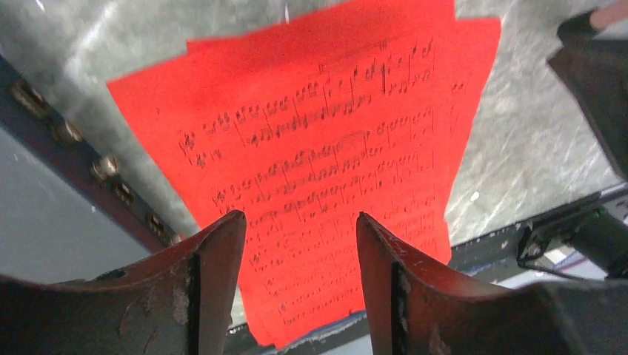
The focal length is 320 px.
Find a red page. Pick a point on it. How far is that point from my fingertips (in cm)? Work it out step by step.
Where the fingertips would meet: at (300, 217), depth ~ 14.9 cm
Red page: at (258, 148), depth ~ 21.3 cm
Ahead = object depth - fingertip depth = 21.3 - 14.9 = 6.4 cm
Right of the fingertips ~ -3.1 cm
Down from the fingertips ~ -3.8 cm
Distance = sqrt(ahead**2 + right**2 + down**2) = sqrt(6.4**2 + (-3.1)**2 + (-3.8)**2) = 8.1 cm
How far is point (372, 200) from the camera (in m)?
0.279
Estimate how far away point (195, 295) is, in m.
0.085
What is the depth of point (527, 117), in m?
0.289
